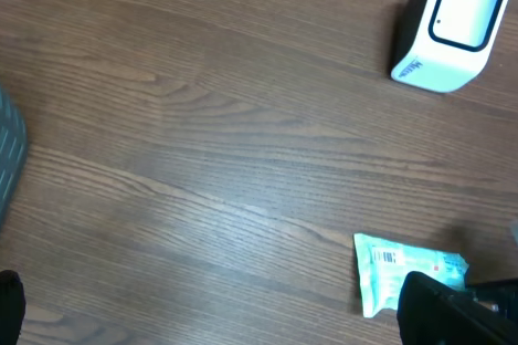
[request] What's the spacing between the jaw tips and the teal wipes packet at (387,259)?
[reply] I'd put it at 37 cm.
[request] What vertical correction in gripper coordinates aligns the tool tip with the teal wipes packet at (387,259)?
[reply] Move 20 cm down.
